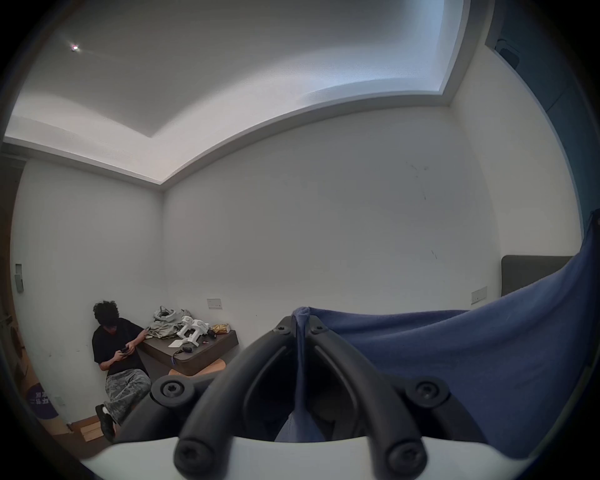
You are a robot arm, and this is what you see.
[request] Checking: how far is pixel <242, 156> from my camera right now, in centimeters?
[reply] 143.1 cm
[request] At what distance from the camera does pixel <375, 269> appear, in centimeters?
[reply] 109.1 cm
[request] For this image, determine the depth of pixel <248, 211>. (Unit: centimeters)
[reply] 137.5 cm
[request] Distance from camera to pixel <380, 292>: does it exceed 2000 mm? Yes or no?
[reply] no
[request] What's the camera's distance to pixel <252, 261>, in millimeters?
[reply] 1344 mm
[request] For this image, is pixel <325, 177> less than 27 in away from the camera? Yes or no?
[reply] no
